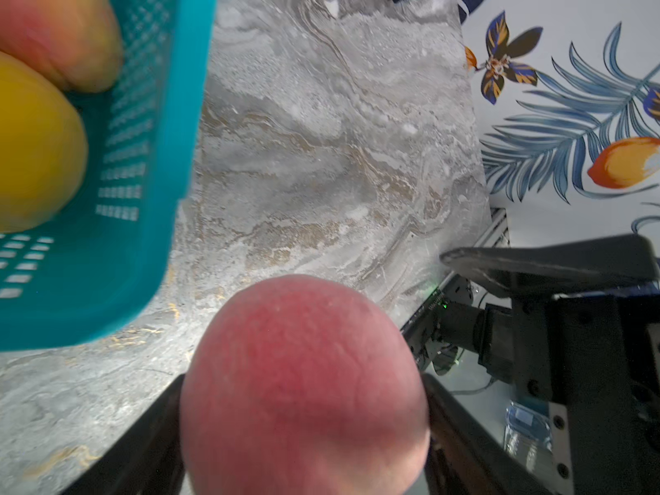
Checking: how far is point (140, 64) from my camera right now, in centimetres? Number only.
14.4
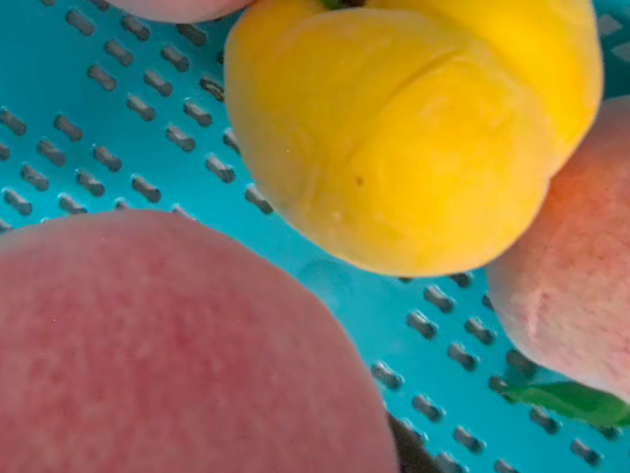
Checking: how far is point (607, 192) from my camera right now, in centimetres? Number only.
15.2
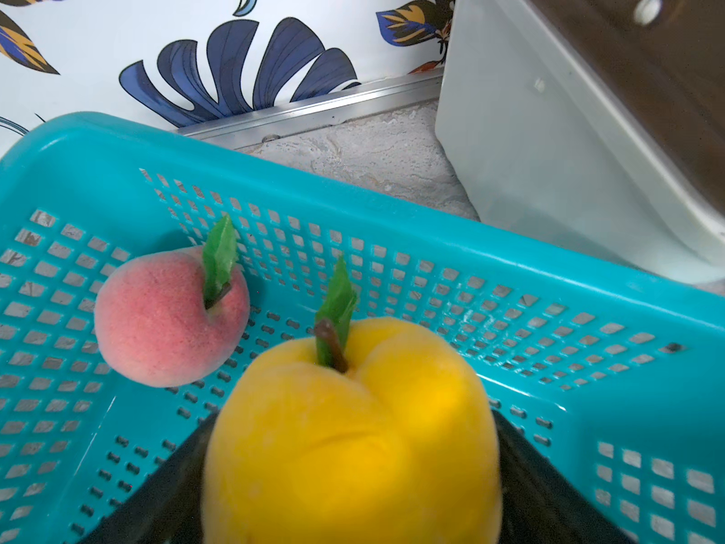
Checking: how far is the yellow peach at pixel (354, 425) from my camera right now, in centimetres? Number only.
6.3
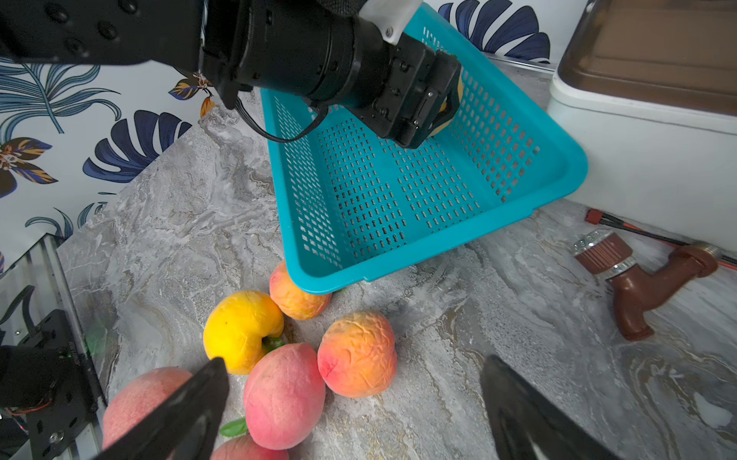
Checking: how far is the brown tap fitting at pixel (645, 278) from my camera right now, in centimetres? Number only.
22.5
